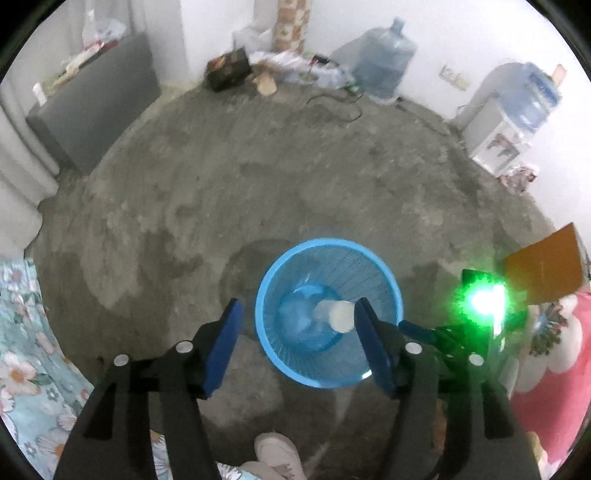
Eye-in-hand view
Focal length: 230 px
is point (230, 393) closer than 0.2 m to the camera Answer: no
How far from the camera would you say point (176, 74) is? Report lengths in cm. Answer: Point (176, 74) lies at roughly 74 cm from the camera.
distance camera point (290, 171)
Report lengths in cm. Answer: Point (290, 171) has a depth from the camera of 67 cm.
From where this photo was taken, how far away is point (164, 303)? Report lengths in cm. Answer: In camera coordinates, point (164, 303) has a depth of 49 cm.
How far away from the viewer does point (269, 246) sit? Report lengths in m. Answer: Point (269, 246) lies at roughly 0.58 m from the camera.
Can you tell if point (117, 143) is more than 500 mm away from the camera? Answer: yes
